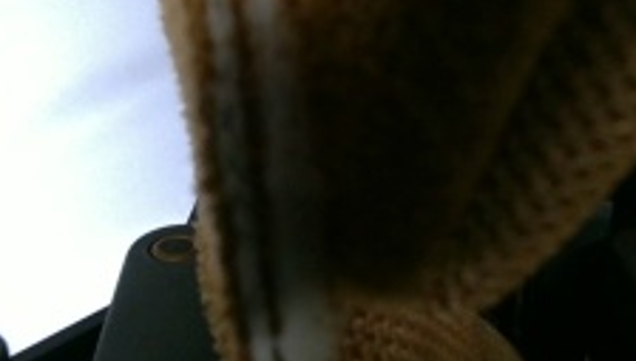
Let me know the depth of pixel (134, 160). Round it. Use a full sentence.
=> Relative to the camera, pixel (134, 160) sits at a depth of 0.18 m.
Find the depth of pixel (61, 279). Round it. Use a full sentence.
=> The z-distance from the camera to pixel (61, 279) is 0.19 m.
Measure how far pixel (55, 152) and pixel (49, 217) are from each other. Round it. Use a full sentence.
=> The actual distance between pixel (55, 152) and pixel (49, 217) is close to 0.02 m.
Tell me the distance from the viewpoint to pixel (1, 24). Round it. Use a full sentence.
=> The z-distance from the camera to pixel (1, 24) is 0.17 m.
